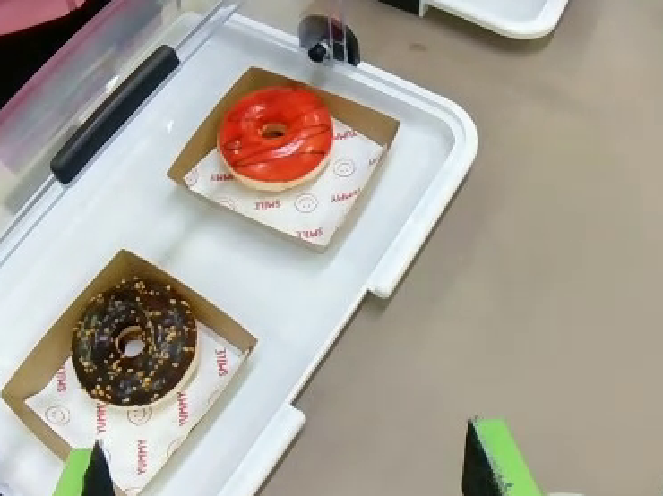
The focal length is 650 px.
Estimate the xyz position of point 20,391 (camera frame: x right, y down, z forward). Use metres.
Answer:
(-0.223, 0.105, 0.423)

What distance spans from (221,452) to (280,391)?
5.8cm

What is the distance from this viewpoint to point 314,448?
427 mm

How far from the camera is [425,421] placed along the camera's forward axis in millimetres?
435

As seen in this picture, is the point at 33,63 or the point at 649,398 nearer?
the point at 649,398

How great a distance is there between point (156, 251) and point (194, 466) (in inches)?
6.70

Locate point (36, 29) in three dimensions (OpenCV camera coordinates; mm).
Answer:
(-349, -265, 691)

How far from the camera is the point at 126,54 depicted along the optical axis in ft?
1.117

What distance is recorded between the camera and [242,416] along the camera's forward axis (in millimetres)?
429

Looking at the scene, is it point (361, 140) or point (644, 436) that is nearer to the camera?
point (644, 436)

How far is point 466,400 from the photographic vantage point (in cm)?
44.2

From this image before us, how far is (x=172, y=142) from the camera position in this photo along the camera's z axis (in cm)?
53.9

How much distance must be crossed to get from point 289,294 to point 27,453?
226 millimetres

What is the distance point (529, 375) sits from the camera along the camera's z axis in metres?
0.449

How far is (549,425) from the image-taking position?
0.432 meters

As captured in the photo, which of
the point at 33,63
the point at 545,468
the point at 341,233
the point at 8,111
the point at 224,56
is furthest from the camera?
the point at 33,63

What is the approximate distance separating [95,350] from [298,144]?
21.6 cm

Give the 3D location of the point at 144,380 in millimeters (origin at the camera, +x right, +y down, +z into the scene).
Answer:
(-125, 90, 417)

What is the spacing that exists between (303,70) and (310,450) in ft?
1.075

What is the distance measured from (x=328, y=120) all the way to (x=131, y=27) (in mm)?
196

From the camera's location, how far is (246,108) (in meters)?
0.508

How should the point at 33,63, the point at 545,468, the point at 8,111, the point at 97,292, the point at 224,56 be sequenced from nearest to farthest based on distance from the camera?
the point at 8,111 < the point at 545,468 < the point at 97,292 < the point at 224,56 < the point at 33,63

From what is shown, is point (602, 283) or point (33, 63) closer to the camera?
point (602, 283)
